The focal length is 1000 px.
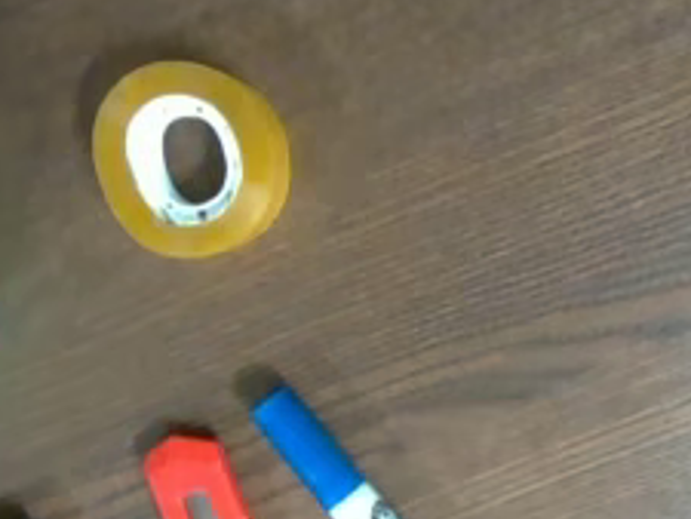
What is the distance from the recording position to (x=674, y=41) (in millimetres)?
289

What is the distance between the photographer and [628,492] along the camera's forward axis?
30.4 centimetres

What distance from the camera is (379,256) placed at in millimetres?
313

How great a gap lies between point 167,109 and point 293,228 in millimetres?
51

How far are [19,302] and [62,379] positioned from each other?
27 millimetres

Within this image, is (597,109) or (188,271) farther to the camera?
(188,271)

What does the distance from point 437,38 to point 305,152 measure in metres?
0.05

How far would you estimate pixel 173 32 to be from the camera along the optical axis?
12.58 inches

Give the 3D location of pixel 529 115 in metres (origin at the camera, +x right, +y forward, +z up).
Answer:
(0.057, 0.300, 0.044)

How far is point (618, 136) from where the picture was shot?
11.60 inches

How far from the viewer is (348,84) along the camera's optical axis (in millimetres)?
310

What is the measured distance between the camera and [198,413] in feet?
1.08

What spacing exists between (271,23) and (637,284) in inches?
5.43

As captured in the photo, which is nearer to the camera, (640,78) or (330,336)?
(640,78)

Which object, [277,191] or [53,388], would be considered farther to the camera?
[53,388]

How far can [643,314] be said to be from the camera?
298 millimetres

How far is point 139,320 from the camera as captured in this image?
330 mm

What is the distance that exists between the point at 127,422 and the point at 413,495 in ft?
0.30

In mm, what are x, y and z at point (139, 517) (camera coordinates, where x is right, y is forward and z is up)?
(-62, 336, -80)

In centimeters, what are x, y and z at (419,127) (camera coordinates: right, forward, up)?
(2.4, 30.7, 4.1)
